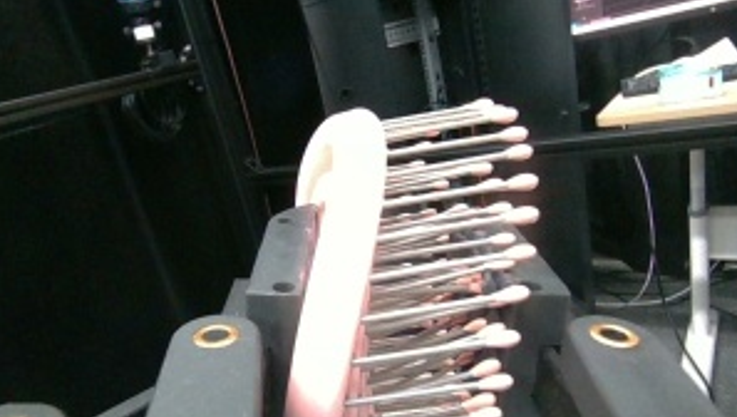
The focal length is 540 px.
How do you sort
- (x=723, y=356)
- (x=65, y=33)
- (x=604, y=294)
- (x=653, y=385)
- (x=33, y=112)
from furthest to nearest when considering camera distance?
1. (x=604, y=294)
2. (x=723, y=356)
3. (x=65, y=33)
4. (x=33, y=112)
5. (x=653, y=385)

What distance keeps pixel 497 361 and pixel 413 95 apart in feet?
6.510

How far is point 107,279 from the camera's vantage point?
4.053 feet

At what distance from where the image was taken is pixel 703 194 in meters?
1.393

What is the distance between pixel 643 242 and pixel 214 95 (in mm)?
1325

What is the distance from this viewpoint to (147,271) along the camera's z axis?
4.334 ft

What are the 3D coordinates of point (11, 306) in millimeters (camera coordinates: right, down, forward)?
(-734, 201, 1056)

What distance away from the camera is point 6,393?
103.7 centimetres

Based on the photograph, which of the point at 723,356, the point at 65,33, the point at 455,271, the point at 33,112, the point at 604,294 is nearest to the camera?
the point at 455,271

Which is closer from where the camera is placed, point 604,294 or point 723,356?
point 723,356

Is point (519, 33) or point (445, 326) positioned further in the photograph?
point (519, 33)

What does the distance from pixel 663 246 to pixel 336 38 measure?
1.128 metres

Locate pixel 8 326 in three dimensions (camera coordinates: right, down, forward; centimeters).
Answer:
(-73.5, 24.1, 104.8)

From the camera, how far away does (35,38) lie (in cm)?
110.6

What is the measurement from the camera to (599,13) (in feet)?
4.508

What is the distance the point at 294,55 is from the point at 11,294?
32.69 inches

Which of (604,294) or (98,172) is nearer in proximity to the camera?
(98,172)

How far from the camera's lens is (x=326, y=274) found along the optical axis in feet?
0.243

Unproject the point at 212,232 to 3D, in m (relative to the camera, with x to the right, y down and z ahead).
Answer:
(-0.434, 0.067, 1.475)

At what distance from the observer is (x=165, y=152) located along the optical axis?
1361 mm

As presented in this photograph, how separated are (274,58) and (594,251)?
133.8cm

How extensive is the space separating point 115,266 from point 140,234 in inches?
3.96

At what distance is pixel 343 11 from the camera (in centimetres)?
148.8
